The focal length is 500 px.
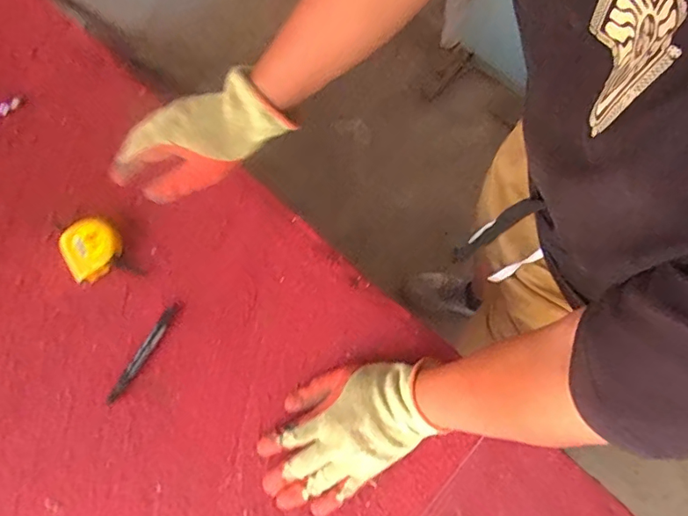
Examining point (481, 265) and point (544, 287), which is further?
point (481, 265)

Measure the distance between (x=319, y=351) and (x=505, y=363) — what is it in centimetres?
26.5

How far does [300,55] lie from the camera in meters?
0.52

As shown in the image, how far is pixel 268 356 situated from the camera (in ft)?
2.00

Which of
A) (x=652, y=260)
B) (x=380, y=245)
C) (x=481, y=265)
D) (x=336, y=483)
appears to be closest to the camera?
(x=652, y=260)

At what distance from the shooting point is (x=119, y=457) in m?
0.58

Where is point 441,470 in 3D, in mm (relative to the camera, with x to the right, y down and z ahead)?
(112, 245, 575)

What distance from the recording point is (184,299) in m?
0.63

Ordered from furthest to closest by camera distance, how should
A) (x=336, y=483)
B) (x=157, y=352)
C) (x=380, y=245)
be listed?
(x=380, y=245), (x=157, y=352), (x=336, y=483)

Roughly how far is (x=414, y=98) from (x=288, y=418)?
1392mm

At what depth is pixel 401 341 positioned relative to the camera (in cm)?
62.4

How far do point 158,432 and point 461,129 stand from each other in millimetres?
1444

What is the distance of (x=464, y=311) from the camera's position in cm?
133.3

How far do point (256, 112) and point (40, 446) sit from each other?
0.46 m

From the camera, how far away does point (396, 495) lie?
56.5 centimetres

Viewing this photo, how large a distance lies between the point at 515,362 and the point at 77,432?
0.50m

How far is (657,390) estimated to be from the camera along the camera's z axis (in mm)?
263

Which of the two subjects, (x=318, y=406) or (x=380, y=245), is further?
(x=380, y=245)

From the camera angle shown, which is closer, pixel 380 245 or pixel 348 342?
pixel 348 342

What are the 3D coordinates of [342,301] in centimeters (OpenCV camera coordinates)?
(-0.2, 5.5, 63.5)

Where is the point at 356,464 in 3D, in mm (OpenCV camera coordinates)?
(14, 227, 550)

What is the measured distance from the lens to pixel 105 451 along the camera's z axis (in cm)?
58.3

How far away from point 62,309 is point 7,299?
8.0 cm
